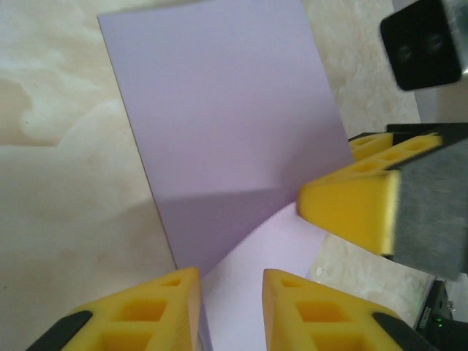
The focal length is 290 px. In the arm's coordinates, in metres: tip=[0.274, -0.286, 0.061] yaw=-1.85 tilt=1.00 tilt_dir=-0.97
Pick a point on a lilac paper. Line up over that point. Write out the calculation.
Lilac paper: at (228, 96)
Where the gripper would land: (157, 275)
Error right in the picture ≈ 0.014 m
Error up in the picture ≈ 0.081 m
Picture right, in the arm's axes = (cos(yaw), sin(yaw)) = (cos(-1.85), sin(-1.85)) = (-0.276, -0.961)
Picture up, in the arm's axes = (-sin(yaw), cos(yaw)) = (0.961, -0.276)
Move = error right × picture right + error up × picture up = 0.014 × (-0.276, -0.961) + 0.081 × (0.961, -0.276) = (0.074, -0.036) m
Target = tip + move = (0.274, -0.286) + (0.074, -0.036) = (0.348, -0.322) m
Length of the move = √(0.074² + (-0.036)²) = 0.082 m
Lined up already (within 0.02 m)? 0.082 ≥ 0.02, so no
